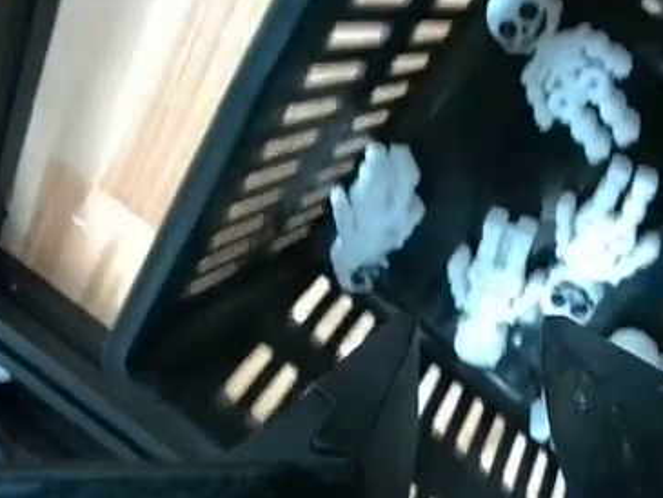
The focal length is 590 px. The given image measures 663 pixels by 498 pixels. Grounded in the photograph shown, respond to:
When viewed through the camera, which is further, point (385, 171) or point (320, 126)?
point (385, 171)

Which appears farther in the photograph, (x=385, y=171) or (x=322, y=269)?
(x=322, y=269)

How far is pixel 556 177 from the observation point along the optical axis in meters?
0.113

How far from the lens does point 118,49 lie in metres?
0.150

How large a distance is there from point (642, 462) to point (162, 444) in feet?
0.497

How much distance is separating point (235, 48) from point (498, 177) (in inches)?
2.60

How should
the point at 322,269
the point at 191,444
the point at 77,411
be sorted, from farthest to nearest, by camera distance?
the point at 77,411 → the point at 322,269 → the point at 191,444

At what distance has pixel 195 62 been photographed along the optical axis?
0.143 m

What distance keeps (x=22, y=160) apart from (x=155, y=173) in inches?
1.78

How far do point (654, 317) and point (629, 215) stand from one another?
0.028 meters

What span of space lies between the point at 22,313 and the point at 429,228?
0.131 m

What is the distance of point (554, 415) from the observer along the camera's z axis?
9.2 cm

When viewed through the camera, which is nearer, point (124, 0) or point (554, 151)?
point (554, 151)

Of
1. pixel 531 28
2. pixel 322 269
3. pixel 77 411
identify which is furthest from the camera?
pixel 77 411

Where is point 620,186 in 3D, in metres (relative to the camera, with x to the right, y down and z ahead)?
(0.054, -0.012, 0.103)

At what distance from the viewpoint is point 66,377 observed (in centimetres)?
18.9

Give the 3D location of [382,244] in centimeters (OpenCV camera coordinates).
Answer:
(1.1, -0.1, 12.8)

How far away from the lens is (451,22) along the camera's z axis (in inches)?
3.98

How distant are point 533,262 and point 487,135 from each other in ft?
0.092

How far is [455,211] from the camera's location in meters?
0.126

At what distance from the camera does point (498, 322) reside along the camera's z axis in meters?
0.124

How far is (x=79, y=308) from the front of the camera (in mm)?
202

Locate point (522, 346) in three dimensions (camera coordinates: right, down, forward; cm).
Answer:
(4.3, 2.2, 12.8)
